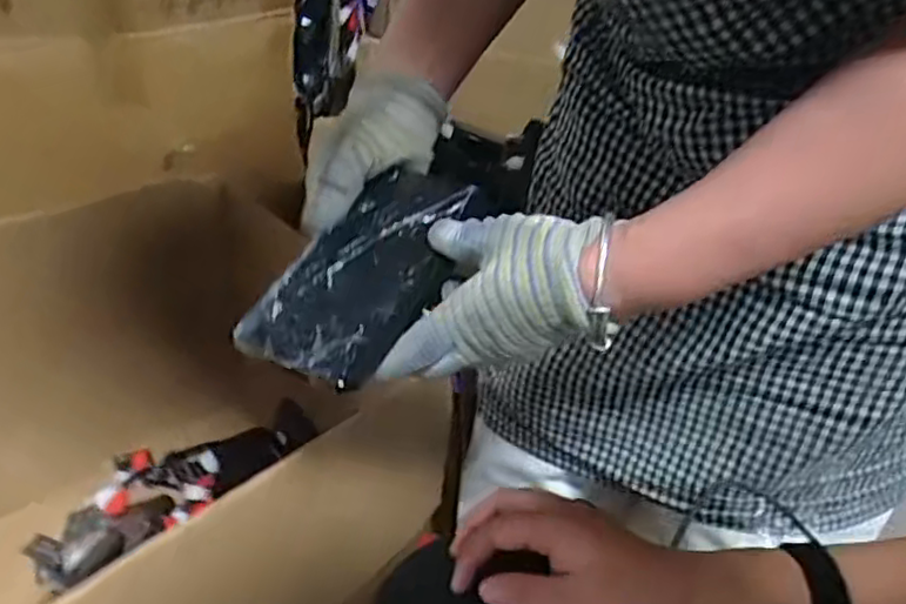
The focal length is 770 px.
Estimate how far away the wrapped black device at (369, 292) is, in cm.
47.4
